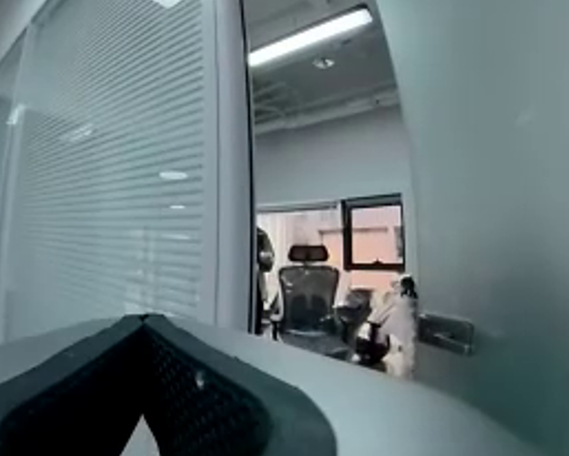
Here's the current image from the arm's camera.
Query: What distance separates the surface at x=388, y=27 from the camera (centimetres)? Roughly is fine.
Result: about 97 centimetres
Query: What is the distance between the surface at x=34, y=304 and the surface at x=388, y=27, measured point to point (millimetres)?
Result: about 1409 millimetres
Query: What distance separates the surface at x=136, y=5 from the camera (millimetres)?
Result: about 675 millimetres
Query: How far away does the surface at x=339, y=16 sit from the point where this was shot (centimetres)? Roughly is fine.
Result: about 234 centimetres
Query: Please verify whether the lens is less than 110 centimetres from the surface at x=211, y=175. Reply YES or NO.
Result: YES
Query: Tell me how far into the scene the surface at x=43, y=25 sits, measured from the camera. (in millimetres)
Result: about 1003 millimetres
